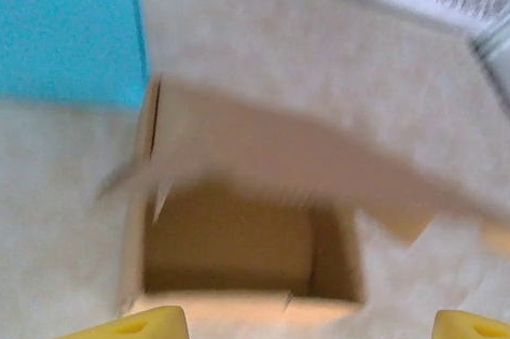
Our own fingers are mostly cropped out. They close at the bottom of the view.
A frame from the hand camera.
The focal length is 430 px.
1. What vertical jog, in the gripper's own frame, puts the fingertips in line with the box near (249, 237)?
down 11.2 centimeters
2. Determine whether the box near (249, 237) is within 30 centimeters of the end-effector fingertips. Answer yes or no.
yes
